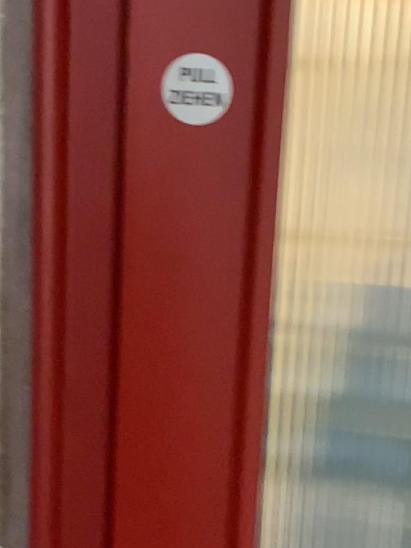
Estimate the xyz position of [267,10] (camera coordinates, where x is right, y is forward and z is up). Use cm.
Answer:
(5, 95, 22)

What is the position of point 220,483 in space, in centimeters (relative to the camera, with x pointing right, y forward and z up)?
(1, 103, -20)

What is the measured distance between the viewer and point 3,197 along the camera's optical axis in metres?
0.89

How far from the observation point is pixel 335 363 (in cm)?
109

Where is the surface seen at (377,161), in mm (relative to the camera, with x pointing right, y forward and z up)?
(161, 1049, 105)

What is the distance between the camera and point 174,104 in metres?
0.98

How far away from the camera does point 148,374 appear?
101 centimetres

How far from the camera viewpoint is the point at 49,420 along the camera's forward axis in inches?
40.4

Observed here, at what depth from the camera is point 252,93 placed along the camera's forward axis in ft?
3.18

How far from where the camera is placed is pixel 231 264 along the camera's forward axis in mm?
997

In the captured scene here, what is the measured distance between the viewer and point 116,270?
1.00 m

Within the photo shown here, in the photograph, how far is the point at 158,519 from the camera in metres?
1.04
